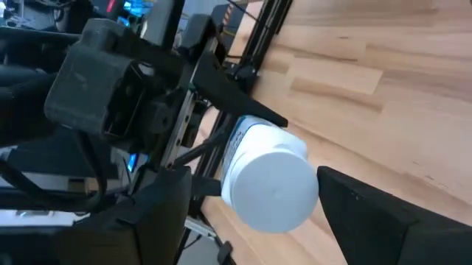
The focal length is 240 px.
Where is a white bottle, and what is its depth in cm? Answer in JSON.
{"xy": [269, 180], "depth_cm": 10.8}
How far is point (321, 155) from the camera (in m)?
0.427
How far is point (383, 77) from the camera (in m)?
0.373
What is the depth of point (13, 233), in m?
0.035
